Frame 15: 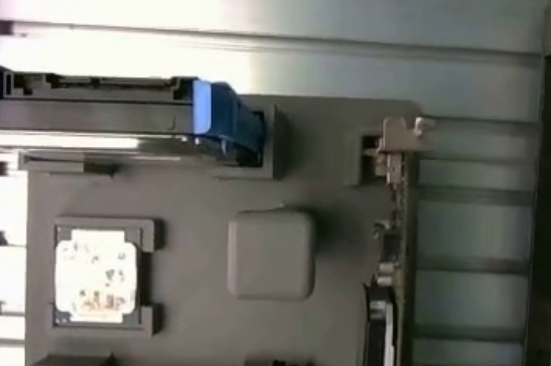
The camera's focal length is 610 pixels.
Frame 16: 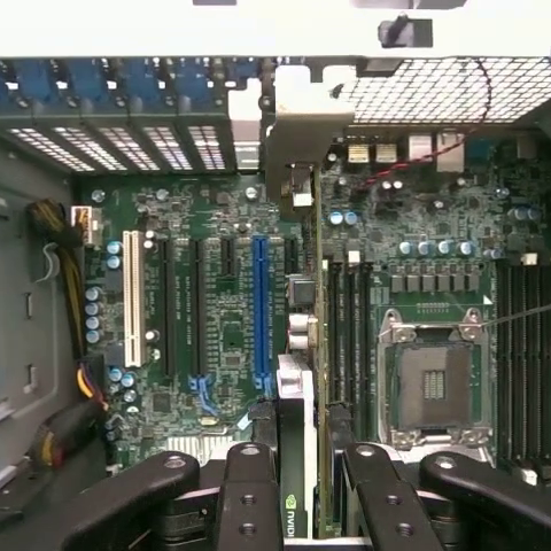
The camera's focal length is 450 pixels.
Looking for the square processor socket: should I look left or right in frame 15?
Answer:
Left
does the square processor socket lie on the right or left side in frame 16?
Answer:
Right
